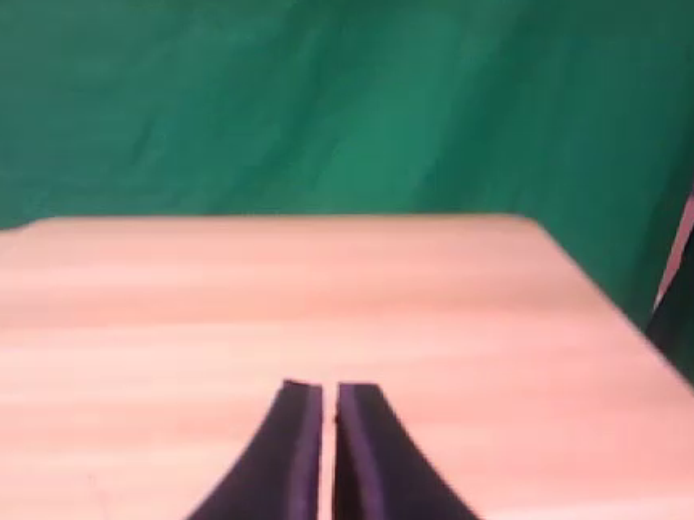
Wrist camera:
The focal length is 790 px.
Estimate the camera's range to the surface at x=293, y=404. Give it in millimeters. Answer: 109 mm
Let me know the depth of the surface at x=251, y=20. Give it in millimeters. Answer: 943 mm
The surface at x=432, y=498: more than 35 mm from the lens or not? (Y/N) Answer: Y
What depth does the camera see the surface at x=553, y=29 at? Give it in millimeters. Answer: 966 mm
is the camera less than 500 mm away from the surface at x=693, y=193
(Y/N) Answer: N
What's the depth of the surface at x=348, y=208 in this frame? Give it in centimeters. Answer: 106.0 cm
